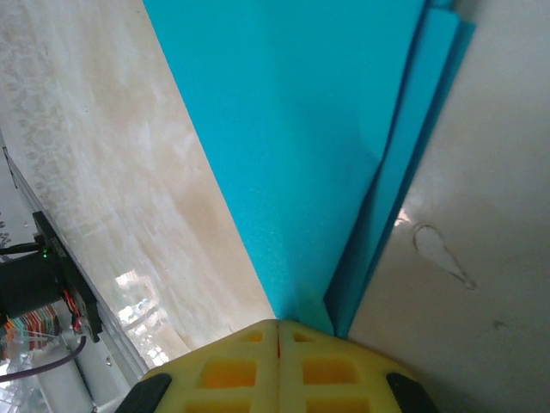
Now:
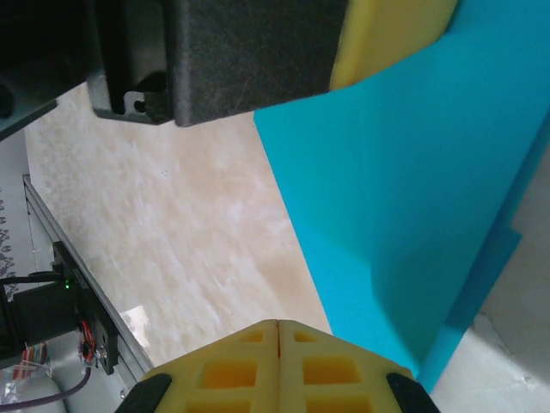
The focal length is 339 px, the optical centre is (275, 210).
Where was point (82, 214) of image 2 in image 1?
[45, 178]
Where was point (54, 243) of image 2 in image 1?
[33, 214]
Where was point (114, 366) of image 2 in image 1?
[99, 334]
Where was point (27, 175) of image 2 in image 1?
[5, 146]
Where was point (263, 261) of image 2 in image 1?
[179, 197]
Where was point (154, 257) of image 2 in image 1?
[99, 213]
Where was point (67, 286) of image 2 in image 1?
[45, 256]
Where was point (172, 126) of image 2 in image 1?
[77, 45]
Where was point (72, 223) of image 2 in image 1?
[42, 190]
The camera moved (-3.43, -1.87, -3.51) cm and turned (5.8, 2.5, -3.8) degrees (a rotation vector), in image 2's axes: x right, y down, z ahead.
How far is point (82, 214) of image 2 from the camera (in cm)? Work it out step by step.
Same point in image 1: (45, 178)
Lens distortion: small
Corrected for the turn = (45, 178) rotated by (-5.8, -2.5, 3.8) degrees = (26, 196)
Parallax in x = 26 - 82 = -56 px
Pixels from centre = 26 - 275 = -249 px
Depth = (focal length * move right - pixels from centre * move ahead) / parallax = (339 * (-3.43) - (-249) * (-3.51)) / (-56) = (-1162.77 - 873.99) / (-56) = -2036.76 / (-56) = 36.4 cm
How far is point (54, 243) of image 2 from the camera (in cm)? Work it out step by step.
Same point in image 1: (33, 214)
Lens distortion: small
Corrected for the turn = (33, 214) rotated by (-5.8, -2.5, 3.8) degrees = (8, 232)
Parallax in x = 8 - 54 = -46 px
Pixels from centre = 8 - 275 = -267 px
Depth = (focal length * move right - pixels from centre * move ahead) / parallax = (339 * (-3.43) - (-267) * (-3.51)) / (-46) = (-1162.77 - 937.17) / (-46) = -2099.94 / (-46) = 45.7 cm
